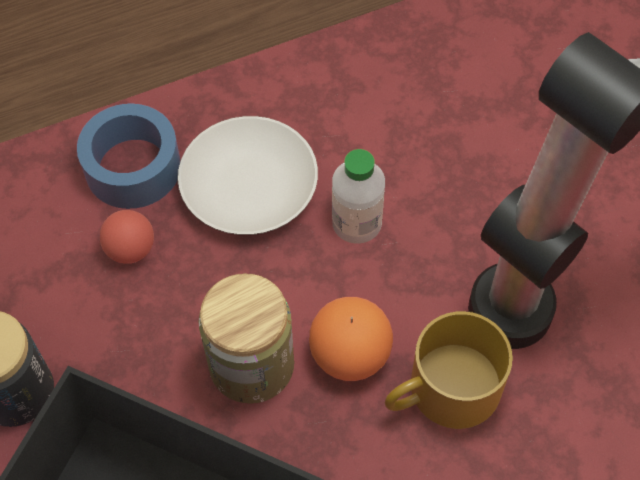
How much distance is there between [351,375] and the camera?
3.578ft

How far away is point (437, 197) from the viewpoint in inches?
48.79

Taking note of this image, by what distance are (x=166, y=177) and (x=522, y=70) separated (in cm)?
43.8

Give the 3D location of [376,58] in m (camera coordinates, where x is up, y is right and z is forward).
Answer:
(0.215, 0.067, 1.334)

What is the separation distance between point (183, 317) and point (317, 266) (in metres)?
0.152

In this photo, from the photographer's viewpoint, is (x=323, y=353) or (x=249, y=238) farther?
(x=249, y=238)

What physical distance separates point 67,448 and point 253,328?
0.224 metres

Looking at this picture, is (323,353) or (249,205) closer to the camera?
(323,353)

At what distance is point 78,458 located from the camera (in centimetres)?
109.4

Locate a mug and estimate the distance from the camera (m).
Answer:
(458, 370), 1.135 m

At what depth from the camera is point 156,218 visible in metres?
1.229

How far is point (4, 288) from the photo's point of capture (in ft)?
3.900

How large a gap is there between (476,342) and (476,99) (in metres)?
0.319

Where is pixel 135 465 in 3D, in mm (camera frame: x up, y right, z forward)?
(-219, -179, 1090)

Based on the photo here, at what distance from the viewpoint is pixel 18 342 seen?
3.377 feet

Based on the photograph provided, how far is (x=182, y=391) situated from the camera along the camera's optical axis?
1.130 meters

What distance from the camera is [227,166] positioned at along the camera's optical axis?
125.7cm

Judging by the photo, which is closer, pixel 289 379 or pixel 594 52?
pixel 594 52
